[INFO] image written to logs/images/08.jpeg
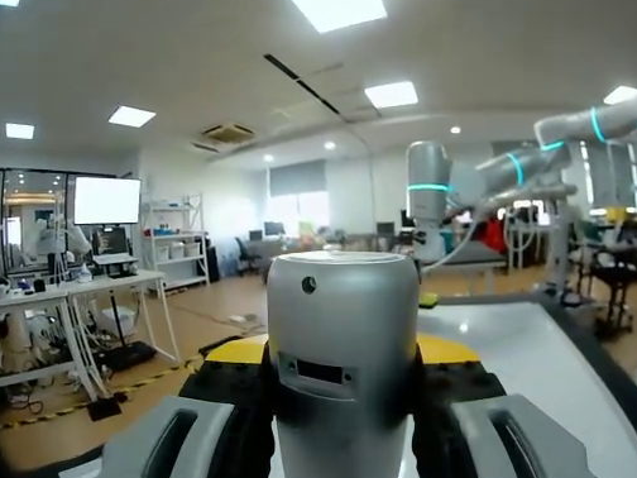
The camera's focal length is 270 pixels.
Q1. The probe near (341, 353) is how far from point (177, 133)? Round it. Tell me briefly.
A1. Point (177, 133) and the probe near (341, 353) sit about 4.7 metres from each other.

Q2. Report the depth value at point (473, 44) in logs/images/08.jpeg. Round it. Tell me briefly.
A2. Seen from the camera, point (473, 44) in logs/images/08.jpeg lies at a depth of 1.7 metres.

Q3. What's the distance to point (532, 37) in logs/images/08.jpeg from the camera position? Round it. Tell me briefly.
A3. The range from the camera to point (532, 37) in logs/images/08.jpeg is 1.3 metres.

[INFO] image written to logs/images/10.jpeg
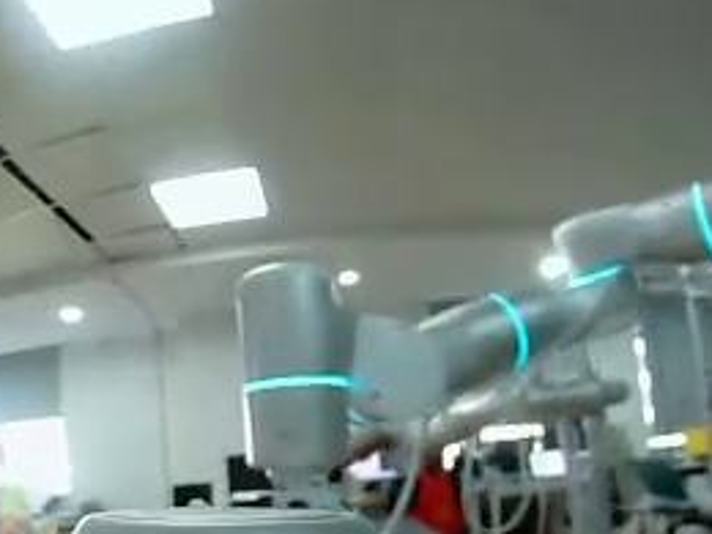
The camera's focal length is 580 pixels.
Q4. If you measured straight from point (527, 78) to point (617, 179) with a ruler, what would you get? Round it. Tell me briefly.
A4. The estimated distance from point (617, 179) to point (527, 78) is 1.4 metres.

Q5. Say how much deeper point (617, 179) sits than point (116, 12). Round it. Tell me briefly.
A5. The range offset of point (617, 179) beyond point (116, 12) is 1.8 metres.

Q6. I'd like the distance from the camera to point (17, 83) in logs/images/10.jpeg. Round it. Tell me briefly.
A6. Point (17, 83) in logs/images/10.jpeg is at a depth of 2.1 metres.

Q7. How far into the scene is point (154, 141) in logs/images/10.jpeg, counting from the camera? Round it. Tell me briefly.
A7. Point (154, 141) in logs/images/10.jpeg has a depth from the camera of 2.8 metres.

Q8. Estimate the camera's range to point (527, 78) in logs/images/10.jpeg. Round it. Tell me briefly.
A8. Looking through the camera, point (527, 78) in logs/images/10.jpeg is about 2.7 metres away.

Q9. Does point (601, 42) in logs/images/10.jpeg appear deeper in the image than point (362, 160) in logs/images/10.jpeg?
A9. Nope.

